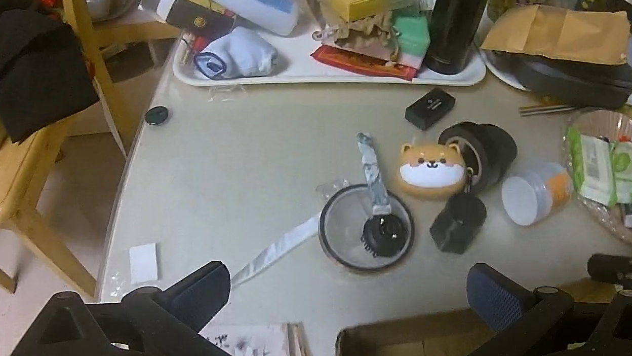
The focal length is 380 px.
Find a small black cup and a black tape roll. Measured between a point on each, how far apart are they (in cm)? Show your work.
Small black cup: pixel (458, 224), depth ≈ 31.0 cm
Black tape roll: pixel (484, 152), depth ≈ 33.4 cm
Offset across the image ≈ 7.1 cm
Depth offset = 33.4 − 31.0 = 2.4 cm
Distance = √(offset across the image² + depth offset²) = √(7.1² + 2.4²) = 7.5 cm
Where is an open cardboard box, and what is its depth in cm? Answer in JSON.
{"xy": [403, 337], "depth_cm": 26.6}
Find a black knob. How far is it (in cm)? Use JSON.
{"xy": [365, 230], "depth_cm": 33.2}
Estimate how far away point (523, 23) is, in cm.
43.4
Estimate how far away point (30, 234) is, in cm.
39.8
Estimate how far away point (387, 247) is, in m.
0.323
